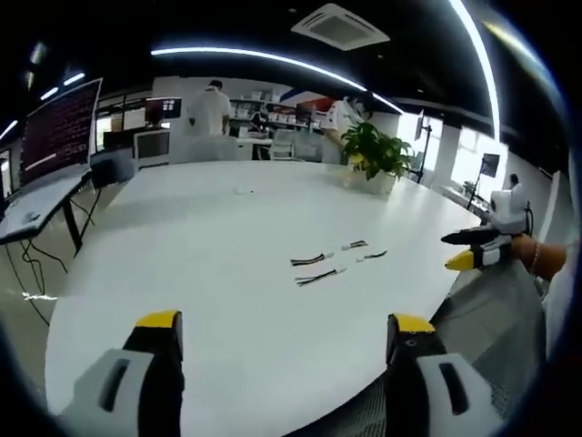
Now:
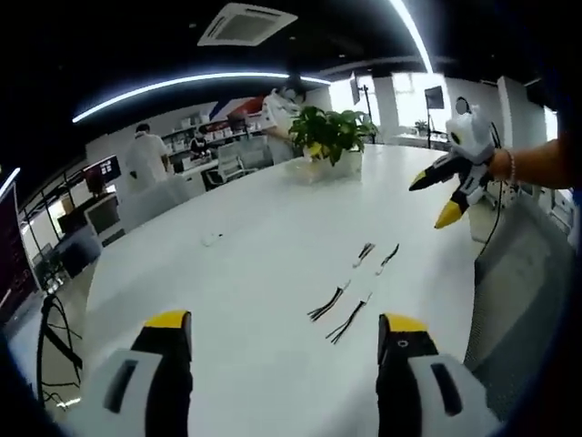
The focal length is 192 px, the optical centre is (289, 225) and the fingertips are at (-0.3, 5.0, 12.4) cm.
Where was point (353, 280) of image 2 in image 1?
[336, 254]
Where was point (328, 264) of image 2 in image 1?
[324, 239]
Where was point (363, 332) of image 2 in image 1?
[327, 289]
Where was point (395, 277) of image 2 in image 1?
[372, 269]
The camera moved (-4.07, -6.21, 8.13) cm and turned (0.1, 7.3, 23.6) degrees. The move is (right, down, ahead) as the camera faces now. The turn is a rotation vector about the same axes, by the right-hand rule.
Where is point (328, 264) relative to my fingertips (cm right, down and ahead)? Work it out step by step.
Match in image 1: (324, 239)
Lens distortion: small
With the camera's turn undone = (324, 239) rotated by (-0.1, -7.3, -23.6) degrees = (303, 229)
Disparity in y = 229 - 264 = -35 px
Pixels from centre = 229 - 225 = 4 px
Depth = (focal length · move down - pixels from centre · move ahead) / disparity = (192 · (-6.21) - 4 · 8.13) / (-35) = (-1192.32 - 32.52) / (-35) = -1224.84 / (-35) = 35.0 cm
Right of the camera ≈ 7.4 cm
Down from the camera ≈ 7.2 cm
From the fingertips = (right, down, depth) - fingertips = (7.4, 7.2, 35.0) - (-0.3, 5.0, 12.4) = (7.7, 2.2, 22.6) cm
Between the fingers? no
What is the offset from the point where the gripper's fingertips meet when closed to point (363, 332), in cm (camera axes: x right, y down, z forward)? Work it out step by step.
Match in image 1: (327, 289)
Lens distortion: too large to triangulate
Estimated depth ≈ 20.7 cm
Right of the camera ≈ 9.6 cm
Down from the camera ≈ 13.8 cm
From the fingertips = (right, down, depth) - fingertips = (9.6, 13.8, 20.7) - (-0.3, 5.0, 12.4) = (9.9, 8.8, 8.3) cm
Between the fingers? no
